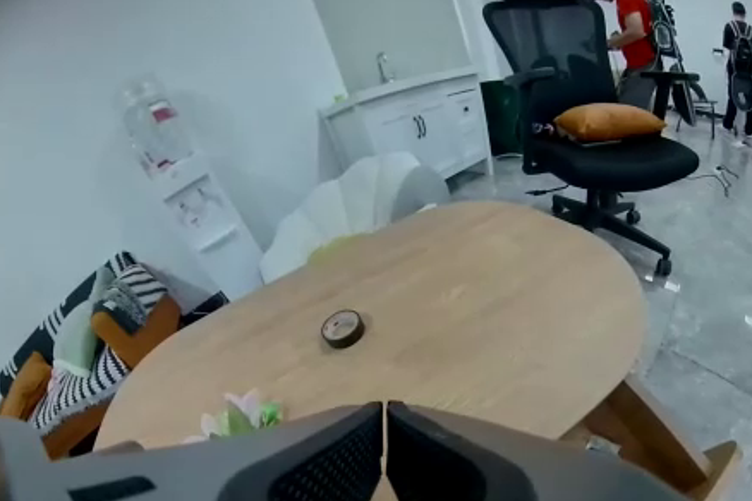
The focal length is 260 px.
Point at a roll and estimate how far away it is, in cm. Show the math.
Pixel: (344, 328)
Endpoints: (324, 341), (361, 316)
Size in the image = √((361 − 324)² + (341 − 316)²) = 45 px
True size ≈ 5.8 cm
Distance = focal length × true size / size in the image = 260 × 5.8 / 45 = 33.5 cm
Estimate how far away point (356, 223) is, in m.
1.22
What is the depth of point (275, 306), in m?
0.46
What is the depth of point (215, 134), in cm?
115.6
